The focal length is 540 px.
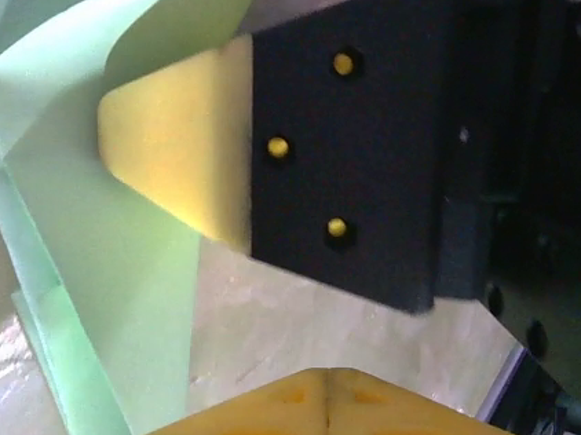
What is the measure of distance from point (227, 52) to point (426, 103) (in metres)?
0.032

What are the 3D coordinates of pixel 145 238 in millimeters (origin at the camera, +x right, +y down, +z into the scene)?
(-32, 5, 123)

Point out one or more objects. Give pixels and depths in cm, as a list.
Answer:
- paper (88, 72): 10.7 cm

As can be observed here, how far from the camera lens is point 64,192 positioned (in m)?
0.107

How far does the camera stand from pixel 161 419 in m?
0.136

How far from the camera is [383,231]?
9.1 centimetres

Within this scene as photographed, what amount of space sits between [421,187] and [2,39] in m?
0.076

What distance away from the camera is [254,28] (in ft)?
0.443

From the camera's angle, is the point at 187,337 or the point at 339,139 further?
the point at 187,337

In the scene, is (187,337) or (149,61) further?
(187,337)

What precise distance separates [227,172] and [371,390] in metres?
0.041

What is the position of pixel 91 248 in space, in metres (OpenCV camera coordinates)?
(-0.041, 0.006, 0.114)

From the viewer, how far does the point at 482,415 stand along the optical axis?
0.315 meters

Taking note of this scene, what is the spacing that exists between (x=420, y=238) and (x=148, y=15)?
0.234 feet

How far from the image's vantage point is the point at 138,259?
0.401ft

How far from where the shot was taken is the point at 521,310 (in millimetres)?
96

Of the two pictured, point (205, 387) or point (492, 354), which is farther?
point (492, 354)

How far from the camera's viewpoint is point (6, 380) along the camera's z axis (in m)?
0.106
